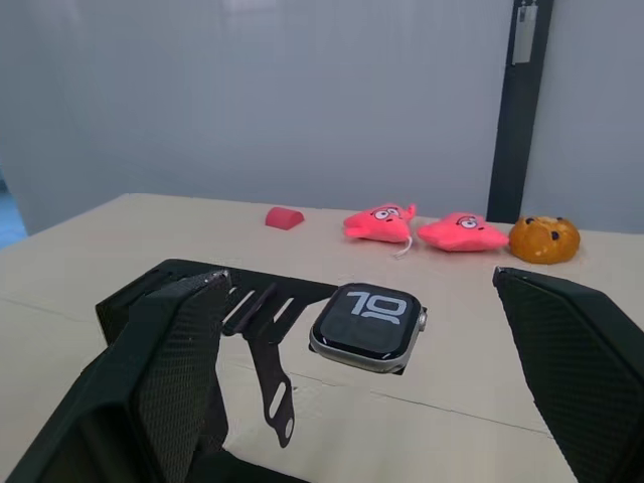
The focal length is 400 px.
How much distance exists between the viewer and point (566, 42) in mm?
624

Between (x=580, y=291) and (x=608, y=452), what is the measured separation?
0.092ft

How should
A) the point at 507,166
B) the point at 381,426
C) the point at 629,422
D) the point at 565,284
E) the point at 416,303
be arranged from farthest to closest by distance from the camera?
the point at 507,166
the point at 381,426
the point at 416,303
the point at 565,284
the point at 629,422

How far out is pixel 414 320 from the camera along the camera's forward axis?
5.65 inches

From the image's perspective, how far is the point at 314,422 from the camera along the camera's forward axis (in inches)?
12.48

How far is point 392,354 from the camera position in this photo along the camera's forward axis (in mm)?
130

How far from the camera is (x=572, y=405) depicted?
0.244 ft

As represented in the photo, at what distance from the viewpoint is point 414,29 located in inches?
26.51

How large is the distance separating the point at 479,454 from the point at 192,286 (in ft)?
0.93

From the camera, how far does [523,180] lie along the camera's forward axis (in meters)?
0.72

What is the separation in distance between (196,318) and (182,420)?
19 mm

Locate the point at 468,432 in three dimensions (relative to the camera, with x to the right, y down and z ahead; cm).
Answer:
(11.2, 14.5, 30.0)

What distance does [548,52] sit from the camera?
0.64 metres

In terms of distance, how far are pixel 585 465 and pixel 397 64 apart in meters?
0.73

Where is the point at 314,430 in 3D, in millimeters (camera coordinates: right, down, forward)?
(-6, 148, 310)

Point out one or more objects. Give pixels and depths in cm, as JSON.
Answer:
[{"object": "watch", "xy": [366, 327], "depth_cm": 13.9}]

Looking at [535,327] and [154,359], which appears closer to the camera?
[154,359]

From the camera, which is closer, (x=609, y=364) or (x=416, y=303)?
(x=609, y=364)
